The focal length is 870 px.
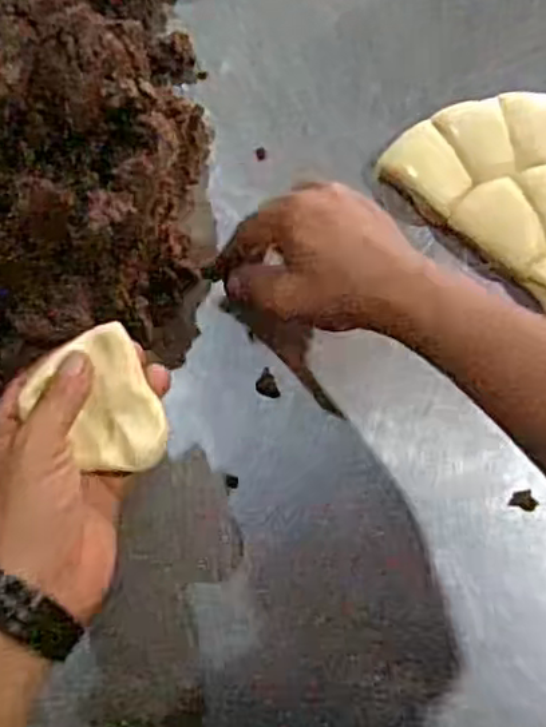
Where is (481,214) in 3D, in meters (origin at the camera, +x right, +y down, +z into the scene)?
(0.132, -0.096, 0.564)

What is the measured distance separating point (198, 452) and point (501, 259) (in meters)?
0.224

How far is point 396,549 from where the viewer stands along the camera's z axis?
1.731 feet

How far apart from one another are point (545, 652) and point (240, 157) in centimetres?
37.0

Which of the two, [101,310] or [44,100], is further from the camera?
[101,310]

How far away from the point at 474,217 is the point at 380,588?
0.778 feet

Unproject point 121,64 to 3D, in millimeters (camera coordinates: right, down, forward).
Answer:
(-83, -164, 461)

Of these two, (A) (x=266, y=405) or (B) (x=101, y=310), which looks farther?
(A) (x=266, y=405)

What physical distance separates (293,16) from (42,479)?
40.1 centimetres

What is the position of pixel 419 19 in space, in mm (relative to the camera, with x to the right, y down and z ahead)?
(104, -246, 615)

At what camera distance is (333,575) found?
0.523 meters

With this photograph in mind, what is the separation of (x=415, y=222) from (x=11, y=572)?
35.6 centimetres

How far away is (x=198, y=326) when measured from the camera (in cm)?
54.5

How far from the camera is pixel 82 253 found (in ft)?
1.480

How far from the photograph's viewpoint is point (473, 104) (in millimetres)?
580

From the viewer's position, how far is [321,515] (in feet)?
1.731

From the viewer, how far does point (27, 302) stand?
0.447 metres

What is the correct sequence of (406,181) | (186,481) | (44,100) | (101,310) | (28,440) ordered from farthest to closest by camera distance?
(406,181) > (186,481) > (101,310) > (44,100) > (28,440)

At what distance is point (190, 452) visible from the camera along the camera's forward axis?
0.521 metres

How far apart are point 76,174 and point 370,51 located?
263 mm

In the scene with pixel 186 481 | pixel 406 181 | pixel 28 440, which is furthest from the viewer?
pixel 406 181

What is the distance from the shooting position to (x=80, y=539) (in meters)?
0.382

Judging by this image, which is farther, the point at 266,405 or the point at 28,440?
the point at 266,405
